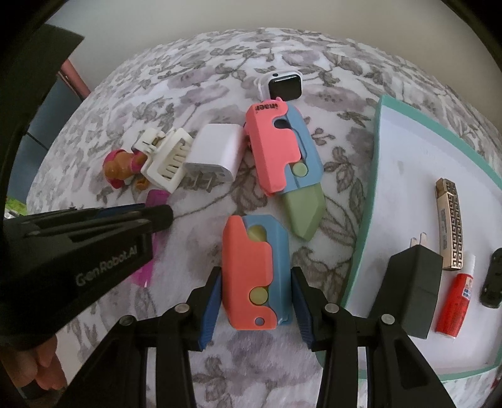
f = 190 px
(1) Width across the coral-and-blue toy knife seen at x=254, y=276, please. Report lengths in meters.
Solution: 0.039 m
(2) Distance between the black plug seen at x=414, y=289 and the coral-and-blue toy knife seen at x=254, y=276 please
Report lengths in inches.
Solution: 3.5 in
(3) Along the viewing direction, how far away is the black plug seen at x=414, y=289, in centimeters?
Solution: 6.9 cm
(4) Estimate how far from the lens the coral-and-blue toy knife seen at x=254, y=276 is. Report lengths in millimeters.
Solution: 103 mm
